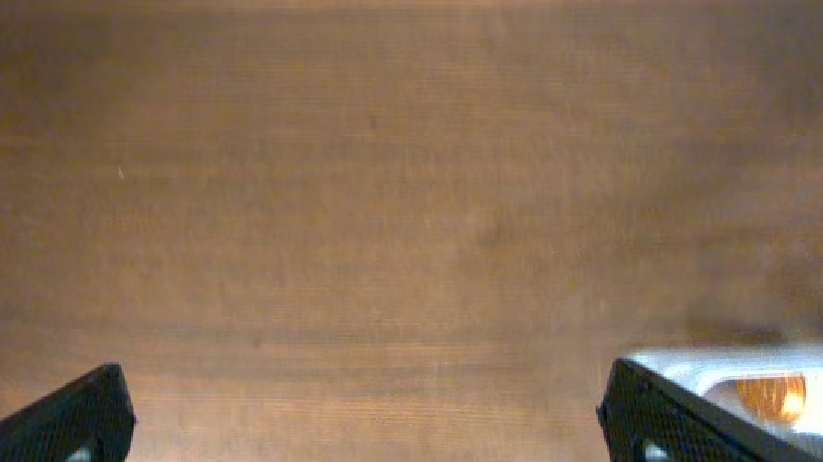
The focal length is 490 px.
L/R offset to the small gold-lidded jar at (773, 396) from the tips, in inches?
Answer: Right 9.0 inches
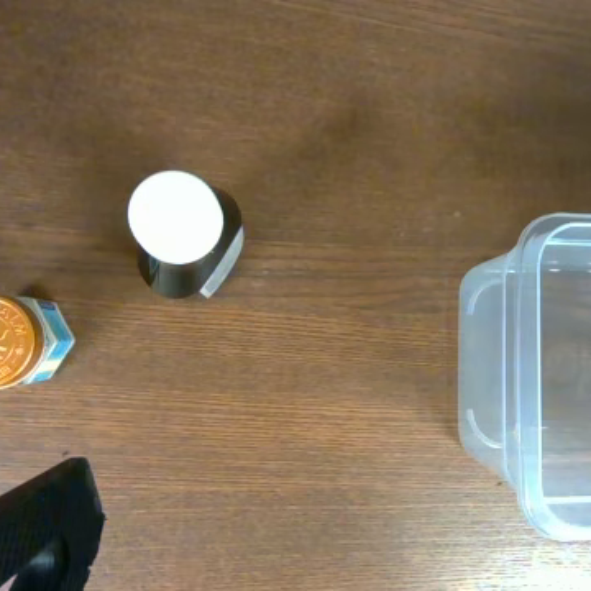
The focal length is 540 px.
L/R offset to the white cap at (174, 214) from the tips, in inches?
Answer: Left 2.4 inches
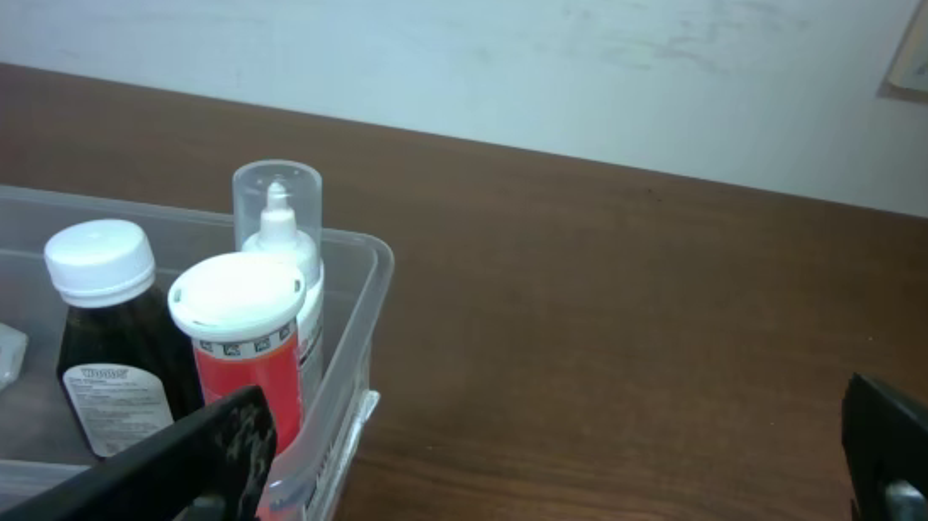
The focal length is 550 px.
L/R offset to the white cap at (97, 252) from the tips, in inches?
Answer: Left 6.1 inches
